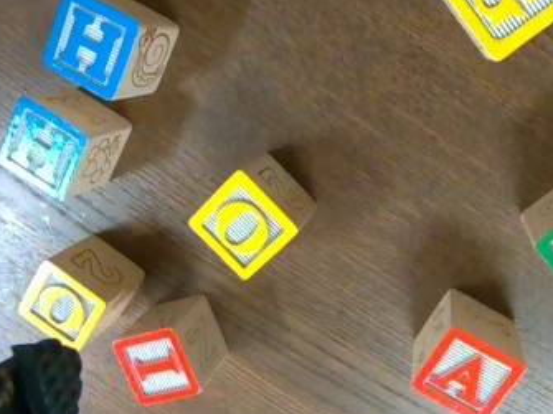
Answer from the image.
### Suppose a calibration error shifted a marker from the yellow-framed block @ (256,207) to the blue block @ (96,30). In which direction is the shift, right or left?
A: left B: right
A

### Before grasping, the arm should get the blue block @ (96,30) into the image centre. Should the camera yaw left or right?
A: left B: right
A

